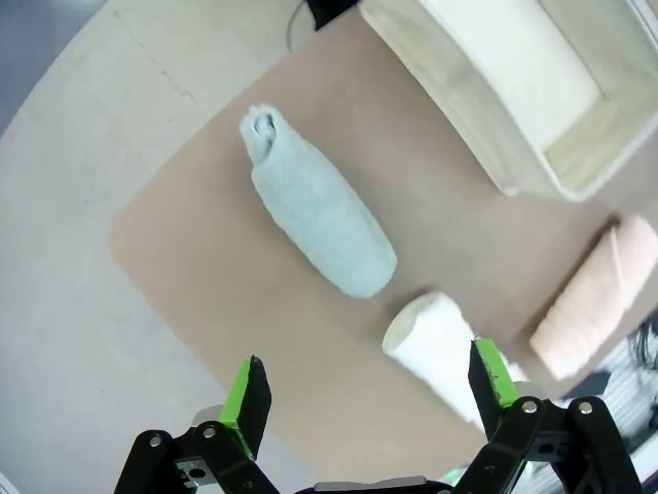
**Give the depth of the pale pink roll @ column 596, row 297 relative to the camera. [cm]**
35.7 centimeters.

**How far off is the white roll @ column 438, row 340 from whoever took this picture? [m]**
0.359 meters.

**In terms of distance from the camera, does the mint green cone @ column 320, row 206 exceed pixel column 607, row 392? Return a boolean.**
False

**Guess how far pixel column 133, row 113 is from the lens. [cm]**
122.8 centimeters.

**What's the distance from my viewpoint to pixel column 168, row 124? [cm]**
123.6 centimeters.

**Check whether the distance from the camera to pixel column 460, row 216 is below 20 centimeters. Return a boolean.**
False

